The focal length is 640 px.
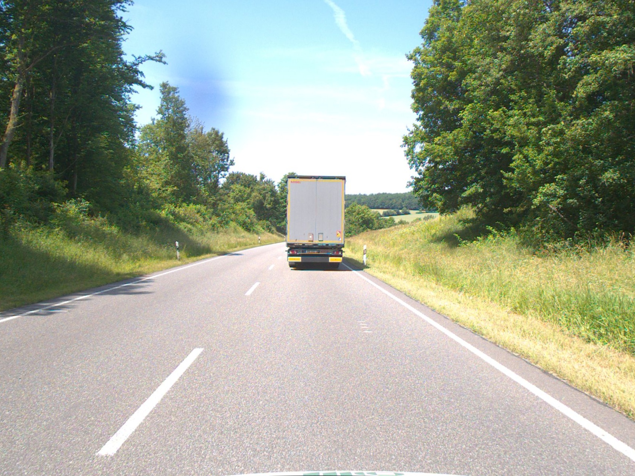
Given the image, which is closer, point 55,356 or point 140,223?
point 55,356

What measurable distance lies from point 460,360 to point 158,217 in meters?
51.9

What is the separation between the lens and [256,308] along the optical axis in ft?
44.5

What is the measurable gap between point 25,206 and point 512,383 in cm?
2996

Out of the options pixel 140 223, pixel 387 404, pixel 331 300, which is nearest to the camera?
pixel 387 404

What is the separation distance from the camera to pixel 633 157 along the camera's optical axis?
18758mm

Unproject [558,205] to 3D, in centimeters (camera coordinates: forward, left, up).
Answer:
(2146, -810, 105)

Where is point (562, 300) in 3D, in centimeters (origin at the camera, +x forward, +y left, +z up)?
(1148, -439, -106)

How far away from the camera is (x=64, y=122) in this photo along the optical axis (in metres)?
49.8

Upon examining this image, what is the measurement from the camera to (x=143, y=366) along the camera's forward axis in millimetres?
7411

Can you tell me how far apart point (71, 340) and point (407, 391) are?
5.31 m

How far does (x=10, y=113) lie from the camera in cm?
4829

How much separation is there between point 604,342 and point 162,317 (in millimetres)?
7542

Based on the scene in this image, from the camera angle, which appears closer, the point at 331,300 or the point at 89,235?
the point at 331,300

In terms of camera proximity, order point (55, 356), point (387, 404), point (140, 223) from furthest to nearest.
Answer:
point (140, 223) → point (55, 356) → point (387, 404)

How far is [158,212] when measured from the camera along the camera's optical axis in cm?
6133

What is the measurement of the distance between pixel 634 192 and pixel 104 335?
17.1 metres

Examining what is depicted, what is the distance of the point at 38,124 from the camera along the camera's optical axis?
2045 inches

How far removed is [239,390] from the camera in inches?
252

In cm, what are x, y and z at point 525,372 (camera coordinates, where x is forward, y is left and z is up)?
(744, -242, -149)

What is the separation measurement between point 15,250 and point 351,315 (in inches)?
596

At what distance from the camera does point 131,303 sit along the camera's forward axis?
14155mm

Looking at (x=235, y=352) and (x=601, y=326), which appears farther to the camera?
(x=601, y=326)
